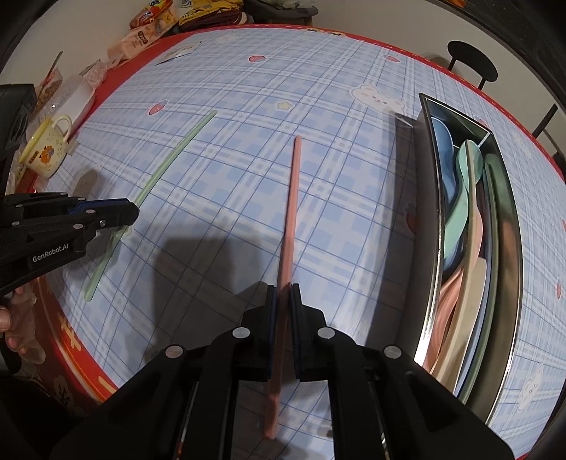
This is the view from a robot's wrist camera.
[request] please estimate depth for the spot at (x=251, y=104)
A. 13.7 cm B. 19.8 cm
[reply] B
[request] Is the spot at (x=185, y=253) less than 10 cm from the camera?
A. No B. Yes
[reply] A
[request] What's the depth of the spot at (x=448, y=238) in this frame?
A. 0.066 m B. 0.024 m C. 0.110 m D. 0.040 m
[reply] C
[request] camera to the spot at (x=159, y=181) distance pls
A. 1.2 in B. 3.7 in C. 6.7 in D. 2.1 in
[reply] C
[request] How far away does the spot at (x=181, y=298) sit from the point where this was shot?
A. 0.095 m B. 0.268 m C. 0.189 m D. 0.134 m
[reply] D
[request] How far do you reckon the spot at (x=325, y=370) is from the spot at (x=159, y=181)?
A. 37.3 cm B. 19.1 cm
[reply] B
